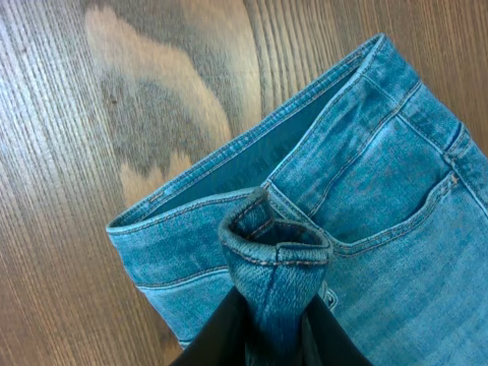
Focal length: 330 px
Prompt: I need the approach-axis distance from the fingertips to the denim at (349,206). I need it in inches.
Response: 4.9

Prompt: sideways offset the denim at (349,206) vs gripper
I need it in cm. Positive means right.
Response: 5.0

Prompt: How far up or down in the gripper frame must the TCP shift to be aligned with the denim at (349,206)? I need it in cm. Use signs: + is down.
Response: 4.1

